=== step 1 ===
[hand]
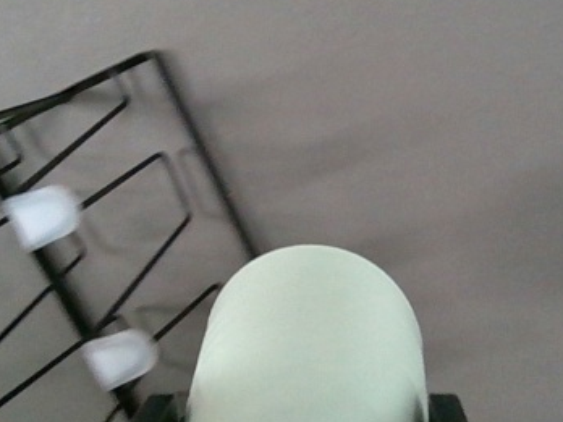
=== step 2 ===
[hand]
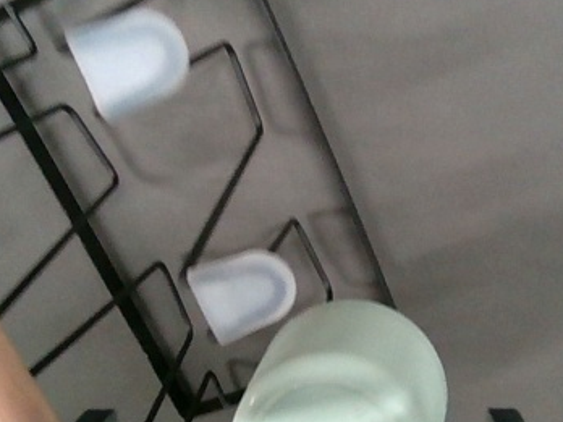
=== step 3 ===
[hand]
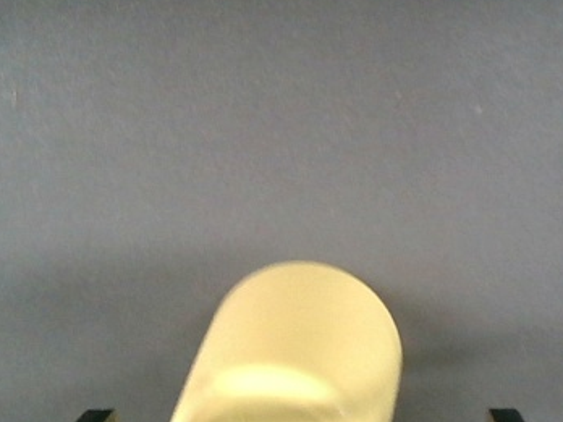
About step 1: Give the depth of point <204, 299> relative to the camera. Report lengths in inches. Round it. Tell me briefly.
Approximately 16in.
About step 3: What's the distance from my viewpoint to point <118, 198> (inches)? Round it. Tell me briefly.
It's about 10in away.
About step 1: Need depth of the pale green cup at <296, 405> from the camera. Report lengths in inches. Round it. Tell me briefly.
5in, roughly.
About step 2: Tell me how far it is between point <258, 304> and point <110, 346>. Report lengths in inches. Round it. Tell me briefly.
Around 8in.
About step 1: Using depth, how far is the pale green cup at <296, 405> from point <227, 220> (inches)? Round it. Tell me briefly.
Roughly 11in in a straight line.
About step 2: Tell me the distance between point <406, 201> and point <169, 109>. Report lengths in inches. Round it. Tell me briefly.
Just about 5in.
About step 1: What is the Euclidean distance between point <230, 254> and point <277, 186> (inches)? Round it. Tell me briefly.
They're about 2in apart.
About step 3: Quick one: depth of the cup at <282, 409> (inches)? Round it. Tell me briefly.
I'd say 6in.
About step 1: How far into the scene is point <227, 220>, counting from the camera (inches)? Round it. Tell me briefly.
It's about 15in away.
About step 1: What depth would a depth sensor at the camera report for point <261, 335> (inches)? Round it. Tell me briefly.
6in, roughly.
